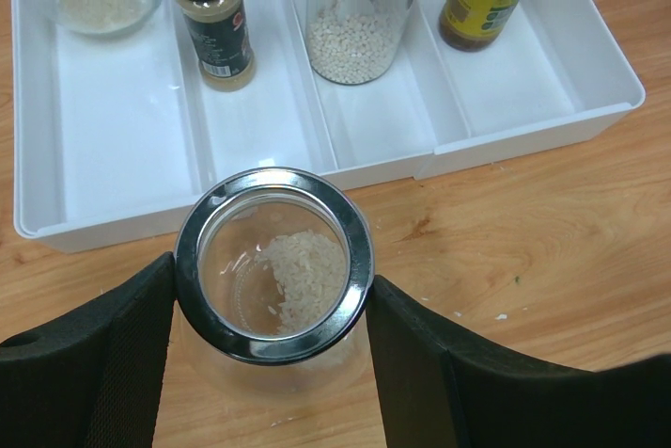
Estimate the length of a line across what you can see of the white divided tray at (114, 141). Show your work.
Real size ≈ 36.9 cm
Opposite edges: (14, 126), (609, 126)
Apparent size = 609 - 14 = 595 px
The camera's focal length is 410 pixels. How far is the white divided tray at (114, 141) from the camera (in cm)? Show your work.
Distance from the camera = focal length × real size / apparent size = 410 × 36.9 / 595 = 25.4 cm
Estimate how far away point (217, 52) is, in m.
0.251
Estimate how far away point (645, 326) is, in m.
0.240
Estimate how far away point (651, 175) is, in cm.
26.7
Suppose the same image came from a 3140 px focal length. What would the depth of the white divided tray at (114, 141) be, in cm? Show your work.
Distance from the camera = focal length × real size / apparent size = 3140 × 36.9 / 595 = 194.7 cm
